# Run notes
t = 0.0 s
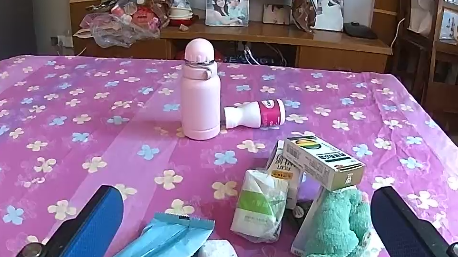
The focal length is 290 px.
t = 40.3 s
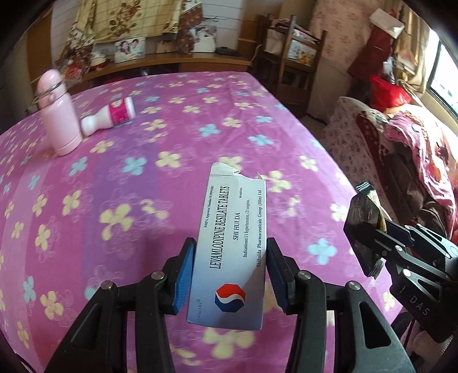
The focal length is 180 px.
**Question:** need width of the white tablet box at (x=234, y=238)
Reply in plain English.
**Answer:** Looks like 0.045m.

